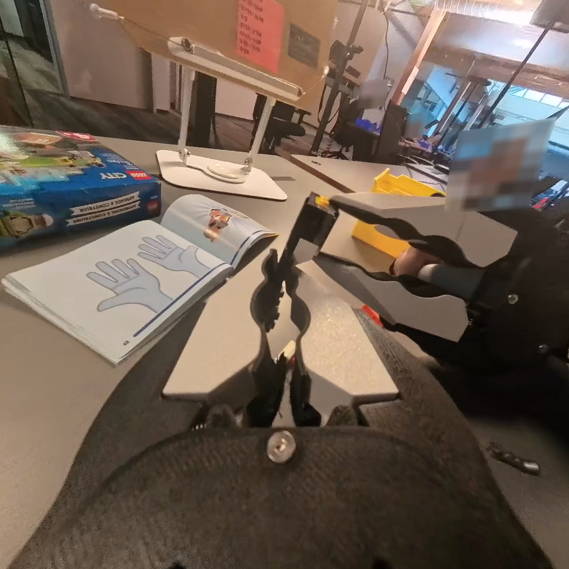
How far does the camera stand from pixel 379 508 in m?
0.042

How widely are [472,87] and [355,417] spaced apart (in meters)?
7.124

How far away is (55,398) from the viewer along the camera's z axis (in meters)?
0.132

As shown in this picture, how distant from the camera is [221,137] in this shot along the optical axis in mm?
3486

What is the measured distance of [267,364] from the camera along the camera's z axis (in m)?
0.187

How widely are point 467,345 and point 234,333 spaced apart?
0.461ft

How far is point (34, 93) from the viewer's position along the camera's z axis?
98.69 inches

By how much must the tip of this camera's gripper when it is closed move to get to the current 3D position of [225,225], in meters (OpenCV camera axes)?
(-0.067, -0.052, 0.119)

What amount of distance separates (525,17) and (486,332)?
6.388 m

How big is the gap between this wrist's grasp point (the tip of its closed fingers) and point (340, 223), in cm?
35.8

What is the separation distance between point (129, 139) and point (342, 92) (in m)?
2.147

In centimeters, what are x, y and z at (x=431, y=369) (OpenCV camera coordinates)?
(14.9, 8.7, 24.3)

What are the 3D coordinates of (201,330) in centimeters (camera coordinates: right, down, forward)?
(-2.9, 1.6, 8.4)

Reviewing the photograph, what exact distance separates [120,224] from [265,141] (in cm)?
304.5

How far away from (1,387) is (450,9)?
7.000 metres

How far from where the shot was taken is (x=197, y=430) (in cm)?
5.5

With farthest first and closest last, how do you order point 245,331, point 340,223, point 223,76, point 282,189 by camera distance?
1. point 282,189
2. point 340,223
3. point 223,76
4. point 245,331

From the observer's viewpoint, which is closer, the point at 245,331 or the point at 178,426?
the point at 178,426

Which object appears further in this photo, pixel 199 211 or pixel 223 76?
pixel 223 76

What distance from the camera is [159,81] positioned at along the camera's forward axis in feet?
10.739

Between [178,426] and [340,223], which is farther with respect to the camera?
[340,223]

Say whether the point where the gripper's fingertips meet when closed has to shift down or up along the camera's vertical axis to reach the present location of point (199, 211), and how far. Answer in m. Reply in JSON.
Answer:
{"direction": "up", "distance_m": 0.069}

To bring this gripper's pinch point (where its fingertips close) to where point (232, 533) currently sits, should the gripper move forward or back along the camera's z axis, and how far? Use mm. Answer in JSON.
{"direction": "back", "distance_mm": 113}

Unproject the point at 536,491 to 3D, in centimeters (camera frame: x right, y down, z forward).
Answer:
(19.0, 15.6, 18.0)

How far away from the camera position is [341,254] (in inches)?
14.76

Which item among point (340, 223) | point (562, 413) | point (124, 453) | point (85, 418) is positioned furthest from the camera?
point (340, 223)

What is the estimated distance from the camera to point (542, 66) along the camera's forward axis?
4.033m
